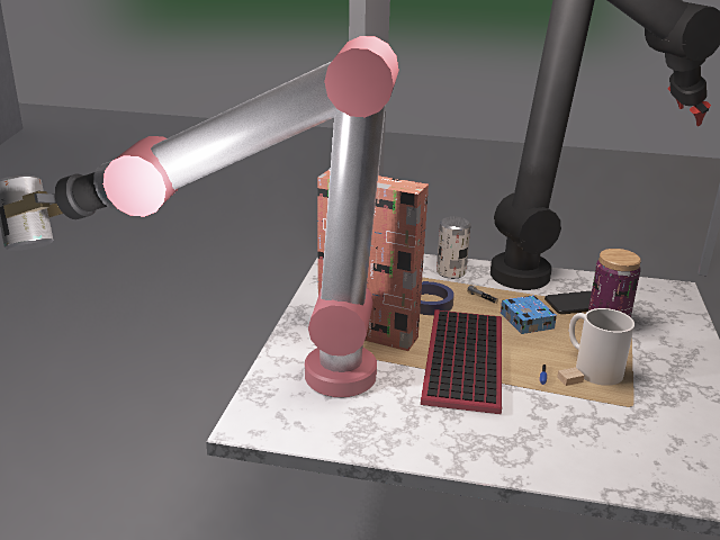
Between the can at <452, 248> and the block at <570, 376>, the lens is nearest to the block.
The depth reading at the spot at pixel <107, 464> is 8.0 ft.
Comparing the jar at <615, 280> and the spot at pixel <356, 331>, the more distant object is the jar at <615, 280>.
